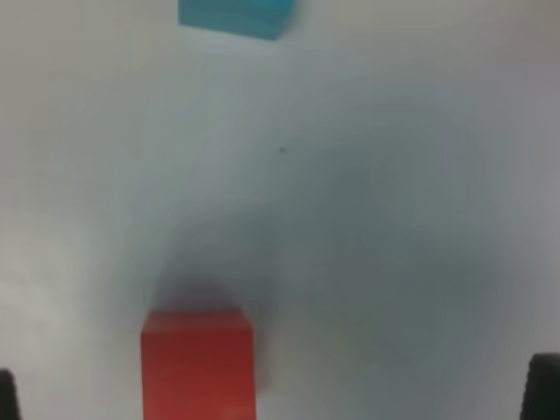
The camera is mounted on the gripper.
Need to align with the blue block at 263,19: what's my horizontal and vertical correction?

Right by 0.009 m, up by 0.062 m.

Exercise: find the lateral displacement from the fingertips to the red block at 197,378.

Left by 0.016 m.

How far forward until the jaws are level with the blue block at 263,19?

Approx. 0.148 m.

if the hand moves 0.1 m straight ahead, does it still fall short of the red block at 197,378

No.

